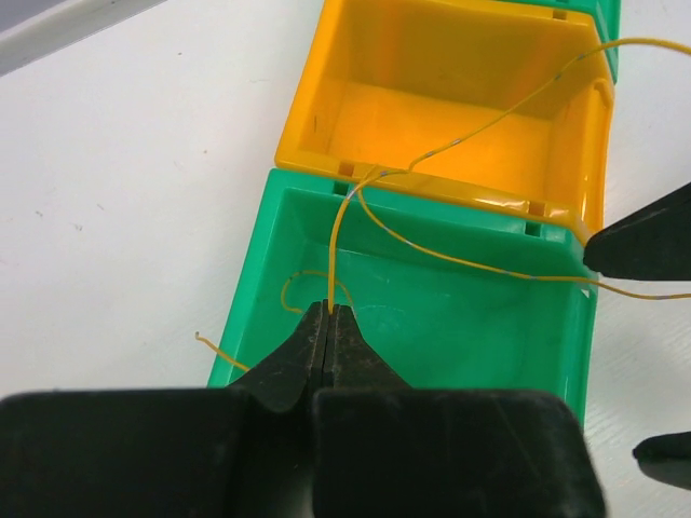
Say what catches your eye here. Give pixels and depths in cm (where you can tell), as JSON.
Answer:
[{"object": "thin yellow cable", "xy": [335, 232]}, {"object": "orange bin", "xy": [432, 108], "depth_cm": 28.9}]

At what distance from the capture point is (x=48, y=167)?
0.28 m

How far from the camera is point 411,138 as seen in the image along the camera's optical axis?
283mm

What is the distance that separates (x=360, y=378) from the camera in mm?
82

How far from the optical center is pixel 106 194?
0.914ft

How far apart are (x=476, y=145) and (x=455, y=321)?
0.392ft

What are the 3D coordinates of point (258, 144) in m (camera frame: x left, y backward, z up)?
(0.061, -0.287, 0.082)

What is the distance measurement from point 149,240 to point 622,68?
0.35m

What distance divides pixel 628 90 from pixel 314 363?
32.3 centimetres

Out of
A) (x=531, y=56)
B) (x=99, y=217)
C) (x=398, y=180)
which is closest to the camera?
(x=398, y=180)

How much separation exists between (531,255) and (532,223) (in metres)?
0.02

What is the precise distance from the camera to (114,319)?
25.8cm

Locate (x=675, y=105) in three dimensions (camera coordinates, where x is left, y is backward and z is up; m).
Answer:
(-0.227, -0.291, 0.111)

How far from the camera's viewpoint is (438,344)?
25.0 cm

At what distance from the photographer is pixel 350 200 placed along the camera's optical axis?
19.3 centimetres

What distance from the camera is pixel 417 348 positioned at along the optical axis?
250 mm

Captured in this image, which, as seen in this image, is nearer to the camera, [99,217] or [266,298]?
[266,298]

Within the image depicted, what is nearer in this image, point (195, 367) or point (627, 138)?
point (195, 367)
